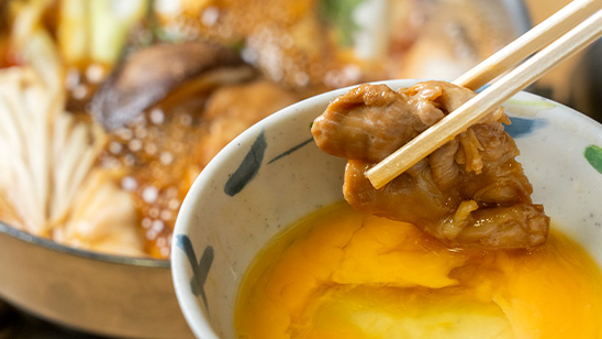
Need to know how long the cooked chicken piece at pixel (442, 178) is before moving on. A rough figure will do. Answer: about 2 in
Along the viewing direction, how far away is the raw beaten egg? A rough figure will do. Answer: about 11 in
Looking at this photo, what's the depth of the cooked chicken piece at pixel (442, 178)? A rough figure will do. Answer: about 11 in
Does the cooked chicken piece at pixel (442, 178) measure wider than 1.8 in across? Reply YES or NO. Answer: NO
